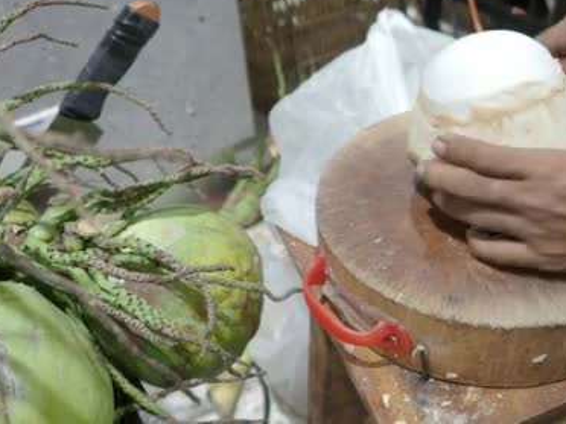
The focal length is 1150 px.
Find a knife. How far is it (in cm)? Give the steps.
Position in the image: (107, 69)
Edge pixels: (66, 132), (149, 0)
Apparent span = sqrt((149 - 66)**2 + (132 - 0)**2) = 156 px
Physical span ~ 12.7 cm
Distance from the camera = focal length * physical span / apparent span = 1150 * 12.7 / 156 = 93.6 cm
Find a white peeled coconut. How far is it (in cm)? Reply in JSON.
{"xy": [495, 96], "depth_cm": 102.5}
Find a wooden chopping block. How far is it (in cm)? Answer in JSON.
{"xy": [457, 284], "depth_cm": 101.8}
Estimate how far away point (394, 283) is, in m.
1.019
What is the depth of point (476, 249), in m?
1.028
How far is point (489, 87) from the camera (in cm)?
102.6
